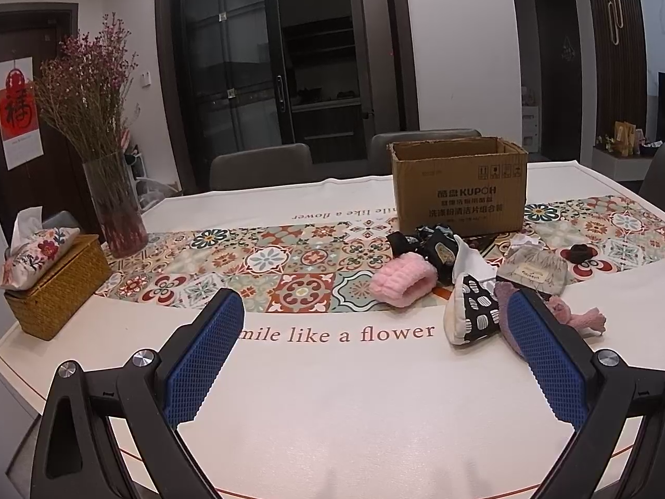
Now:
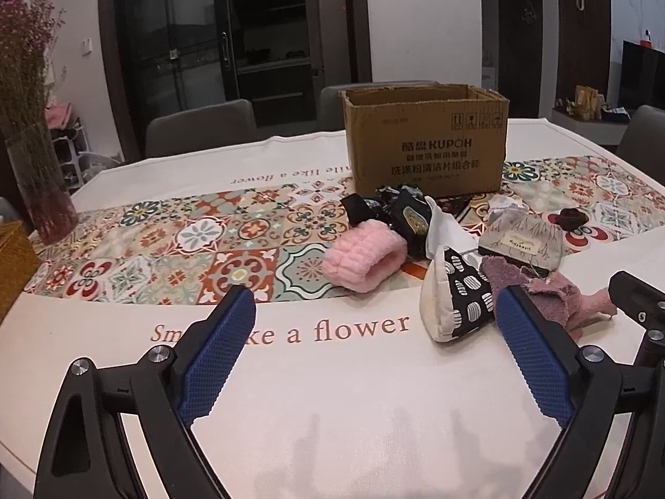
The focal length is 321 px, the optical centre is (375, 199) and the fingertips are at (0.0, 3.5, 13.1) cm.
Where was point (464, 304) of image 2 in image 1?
[475, 316]
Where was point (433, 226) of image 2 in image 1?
[459, 258]
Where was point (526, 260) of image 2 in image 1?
[533, 287]
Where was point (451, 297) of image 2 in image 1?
[464, 309]
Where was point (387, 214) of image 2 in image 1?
[424, 248]
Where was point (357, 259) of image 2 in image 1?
[397, 281]
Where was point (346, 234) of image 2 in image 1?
[390, 263]
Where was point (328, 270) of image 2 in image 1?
[374, 289]
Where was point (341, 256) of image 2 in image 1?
[384, 279]
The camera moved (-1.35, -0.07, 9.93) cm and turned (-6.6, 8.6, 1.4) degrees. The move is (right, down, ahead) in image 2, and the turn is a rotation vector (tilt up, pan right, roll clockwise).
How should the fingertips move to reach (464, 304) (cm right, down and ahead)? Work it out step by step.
Match in image 1: (475, 316)
Lens distortion: too large to triangulate
Depth ≈ 25.1 cm
Right of the camera ≈ 7.5 cm
Down from the camera ≈ 8.8 cm
From the fingertips = (right, down, depth) - fingertips = (7.5, 8.8, 25.1) - (0.0, 3.5, 13.1) = (7.5, 5.3, 12.0) cm
Would the fingertips close on that exact spot? no
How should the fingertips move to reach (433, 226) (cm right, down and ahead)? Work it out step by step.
Match in image 1: (459, 258)
Lens distortion: too large to triangulate
Depth ≈ 36.0 cm
Right of the camera = (x - centre x) · depth / focal length = (433 - 375) · 36.0 / 321 = 6.5 cm
Down from the camera = (y - centre y) · depth / focal length = (226 - 199) · 36.0 / 321 = 3.0 cm
From the fingertips = (right, down, depth) - fingertips = (6.5, 3.0, 36.0) - (0.0, 3.5, 13.1) = (6.5, -0.5, 22.9) cm
Would the fingertips close on that exact spot? no
